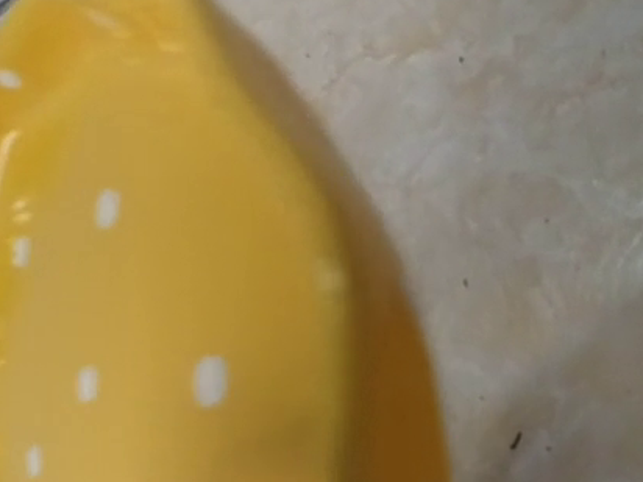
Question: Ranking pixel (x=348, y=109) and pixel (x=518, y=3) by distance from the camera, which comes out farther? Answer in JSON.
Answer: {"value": "pixel (x=348, y=109)"}

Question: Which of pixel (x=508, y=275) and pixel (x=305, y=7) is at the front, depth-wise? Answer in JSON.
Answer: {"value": "pixel (x=508, y=275)"}

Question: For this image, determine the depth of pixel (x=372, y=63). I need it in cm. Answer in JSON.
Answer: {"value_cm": 40.6}

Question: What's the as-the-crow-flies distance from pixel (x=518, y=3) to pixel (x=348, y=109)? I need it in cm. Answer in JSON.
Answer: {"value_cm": 10.6}

